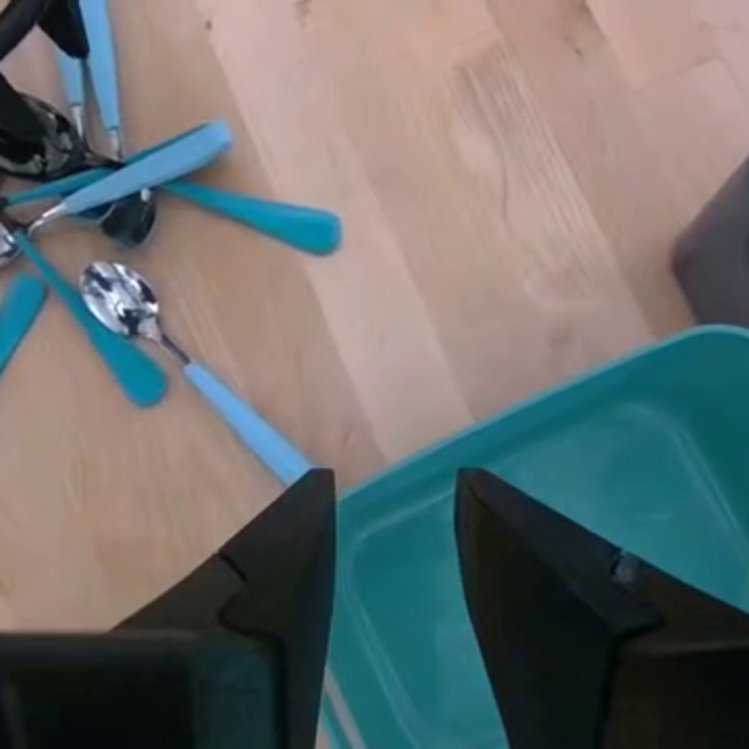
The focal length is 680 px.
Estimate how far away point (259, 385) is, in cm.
32.3
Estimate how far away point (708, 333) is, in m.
0.24
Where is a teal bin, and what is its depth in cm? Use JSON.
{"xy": [650, 448], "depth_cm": 30.7}
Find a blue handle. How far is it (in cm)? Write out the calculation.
Location: (207, 138)
Endpoints: (75, 213), (227, 131)
Size in the image = √((227 - 75)² + (213 - 131)²) = 173 px
True size ≈ 8.4 cm
Distance = focal length × true size / size in the image = 680 × 8.4 / 173 = 33.0 cm
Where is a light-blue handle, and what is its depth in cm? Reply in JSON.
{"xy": [267, 444], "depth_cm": 31.5}
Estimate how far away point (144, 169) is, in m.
0.33
